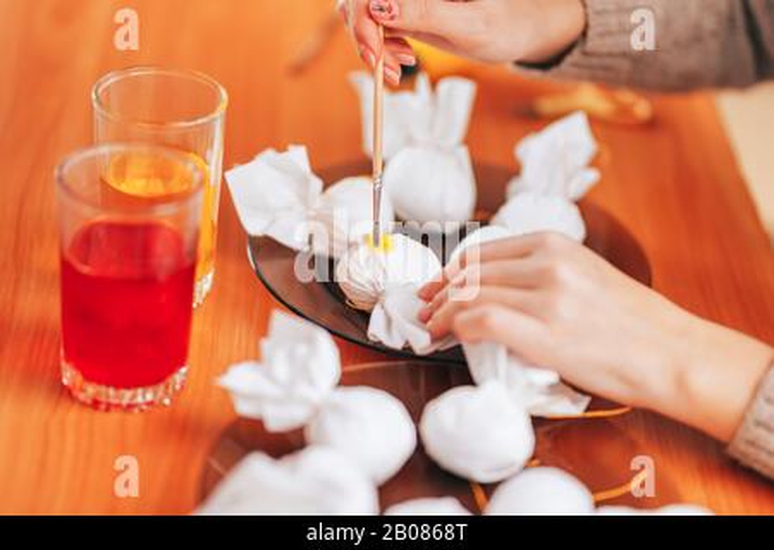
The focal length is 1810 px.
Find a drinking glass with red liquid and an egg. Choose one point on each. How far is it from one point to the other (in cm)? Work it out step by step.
Drinking glass with red liquid: pixel (126, 272), depth ~ 80.1 cm
Egg: pixel (542, 495), depth ~ 78.6 cm
Gap in the image plane ~ 20.8 cm
Depth gap = 80.1 - 78.6 = 1.5 cm
Total distance = sqrt(gap in the image plane**2 + depth gap**2) = sqrt(20.8**2 + 1.5**2) = 20.9 cm
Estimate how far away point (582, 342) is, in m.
0.83
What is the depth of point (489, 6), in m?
1.05
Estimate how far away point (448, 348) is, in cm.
87.6
